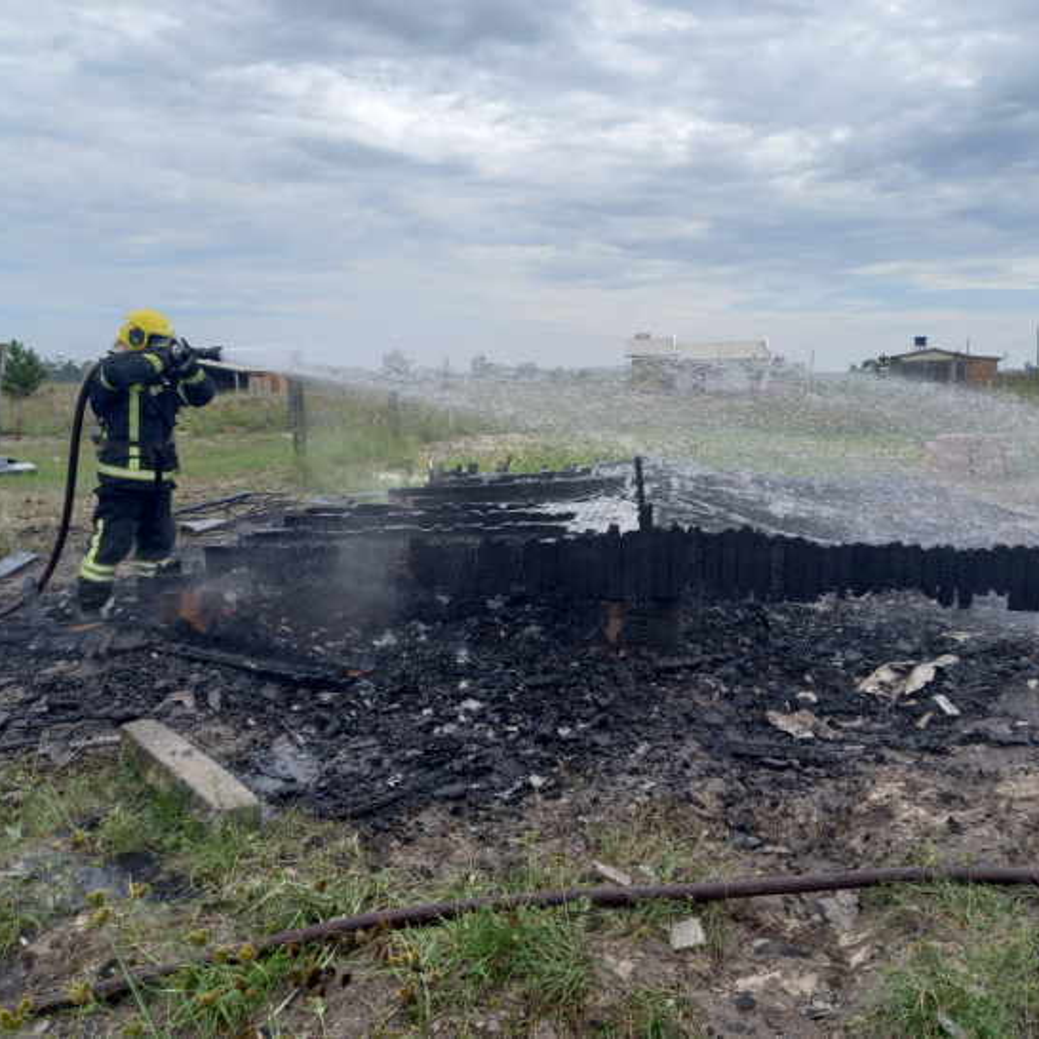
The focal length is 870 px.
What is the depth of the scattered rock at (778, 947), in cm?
301.2
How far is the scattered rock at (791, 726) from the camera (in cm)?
496.1
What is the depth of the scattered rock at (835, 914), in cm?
323.6
